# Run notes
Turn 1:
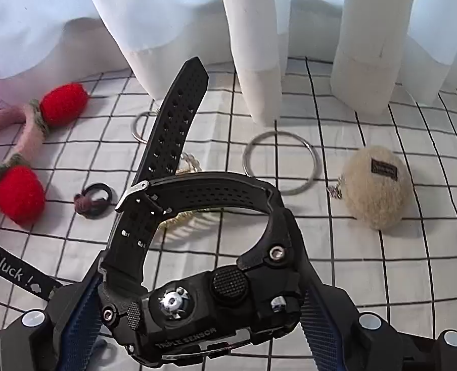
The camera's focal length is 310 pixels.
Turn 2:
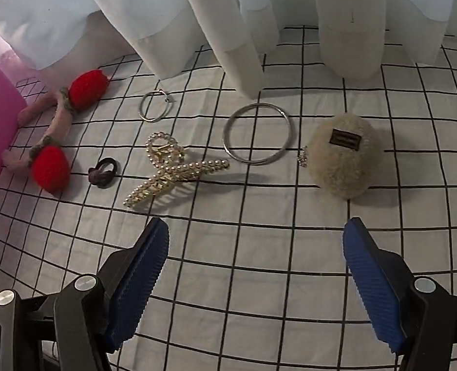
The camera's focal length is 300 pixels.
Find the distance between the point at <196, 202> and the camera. around 29 cm
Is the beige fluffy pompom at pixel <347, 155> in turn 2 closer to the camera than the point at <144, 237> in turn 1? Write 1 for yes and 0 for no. 0
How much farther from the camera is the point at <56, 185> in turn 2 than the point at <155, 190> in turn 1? 22 cm
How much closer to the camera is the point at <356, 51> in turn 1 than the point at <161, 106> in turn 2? 9 cm
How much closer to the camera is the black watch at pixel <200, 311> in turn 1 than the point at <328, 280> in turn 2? 16 cm
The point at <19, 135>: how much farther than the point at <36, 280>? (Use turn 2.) around 13 cm
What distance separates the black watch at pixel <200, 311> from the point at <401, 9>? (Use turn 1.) around 29 cm
